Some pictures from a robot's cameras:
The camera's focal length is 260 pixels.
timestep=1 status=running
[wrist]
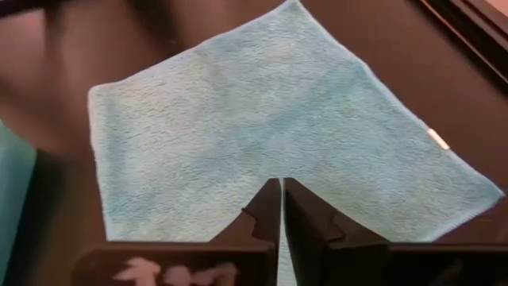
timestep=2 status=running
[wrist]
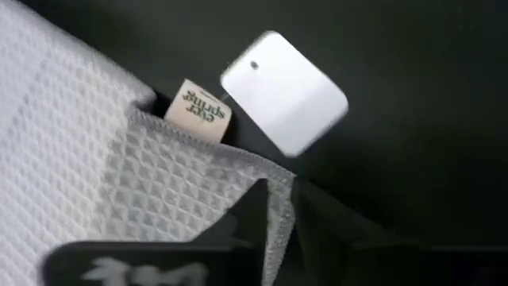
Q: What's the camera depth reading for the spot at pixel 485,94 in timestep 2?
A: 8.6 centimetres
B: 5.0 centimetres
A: A: 8.6 centimetres
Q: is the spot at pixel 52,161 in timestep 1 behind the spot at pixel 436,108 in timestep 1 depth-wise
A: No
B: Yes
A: B: Yes
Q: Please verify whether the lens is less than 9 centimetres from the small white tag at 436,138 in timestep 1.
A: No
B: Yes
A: A: No
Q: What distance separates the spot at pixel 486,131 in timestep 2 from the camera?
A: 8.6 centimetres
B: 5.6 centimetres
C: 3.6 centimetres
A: A: 8.6 centimetres
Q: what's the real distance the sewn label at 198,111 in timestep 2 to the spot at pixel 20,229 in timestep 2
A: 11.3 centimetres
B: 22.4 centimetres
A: A: 11.3 centimetres
